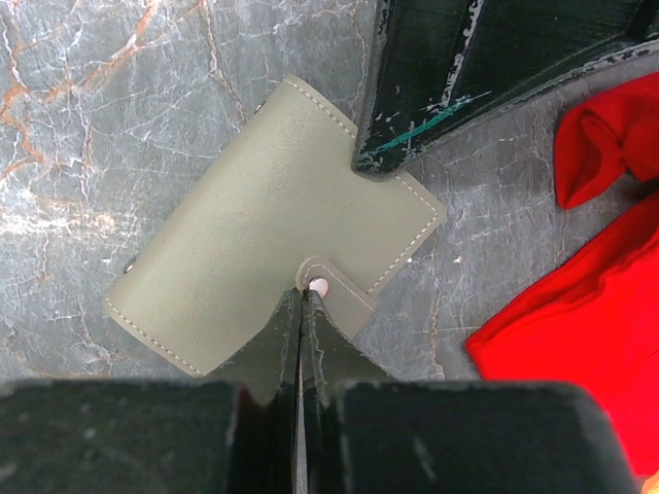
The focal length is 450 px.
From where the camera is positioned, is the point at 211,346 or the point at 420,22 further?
the point at 211,346

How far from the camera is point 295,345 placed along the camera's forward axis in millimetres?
96

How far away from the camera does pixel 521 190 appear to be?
20.5cm

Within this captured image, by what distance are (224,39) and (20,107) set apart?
0.07 meters

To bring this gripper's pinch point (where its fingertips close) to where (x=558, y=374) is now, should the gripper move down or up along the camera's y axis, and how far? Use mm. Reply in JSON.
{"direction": "down", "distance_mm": 44}

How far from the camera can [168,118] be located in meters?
0.16

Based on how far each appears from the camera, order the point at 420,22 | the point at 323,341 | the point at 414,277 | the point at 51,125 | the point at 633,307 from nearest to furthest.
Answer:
the point at 323,341, the point at 420,22, the point at 51,125, the point at 414,277, the point at 633,307

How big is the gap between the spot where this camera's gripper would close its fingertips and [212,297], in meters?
0.03

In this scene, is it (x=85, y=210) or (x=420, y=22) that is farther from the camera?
(x=85, y=210)

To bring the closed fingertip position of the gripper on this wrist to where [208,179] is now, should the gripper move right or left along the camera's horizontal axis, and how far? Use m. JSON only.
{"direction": "left", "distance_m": 0.032}

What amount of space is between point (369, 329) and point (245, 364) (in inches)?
4.61

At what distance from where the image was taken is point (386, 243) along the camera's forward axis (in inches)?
6.43

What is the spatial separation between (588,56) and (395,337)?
0.420 feet

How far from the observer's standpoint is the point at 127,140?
0.504ft

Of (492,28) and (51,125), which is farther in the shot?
(51,125)

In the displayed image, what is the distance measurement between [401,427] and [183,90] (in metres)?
0.15

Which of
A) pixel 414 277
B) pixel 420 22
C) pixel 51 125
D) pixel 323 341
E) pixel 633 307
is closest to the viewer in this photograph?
pixel 323 341

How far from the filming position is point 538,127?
20.2 centimetres

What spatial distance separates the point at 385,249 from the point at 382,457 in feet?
0.44

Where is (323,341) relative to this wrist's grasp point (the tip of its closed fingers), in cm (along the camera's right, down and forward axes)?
(0.8, 0.3, -5.2)

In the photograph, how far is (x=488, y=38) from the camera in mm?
117

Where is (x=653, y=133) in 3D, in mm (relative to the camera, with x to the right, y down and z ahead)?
(128, -45, 182)

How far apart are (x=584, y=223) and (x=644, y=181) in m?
0.04

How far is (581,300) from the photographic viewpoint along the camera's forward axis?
202 millimetres

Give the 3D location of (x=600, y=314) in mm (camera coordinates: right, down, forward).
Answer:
(125, 31, 211)

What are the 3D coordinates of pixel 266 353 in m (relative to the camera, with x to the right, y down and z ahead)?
(-0.013, 0.022, 0.090)

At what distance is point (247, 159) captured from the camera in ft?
0.49
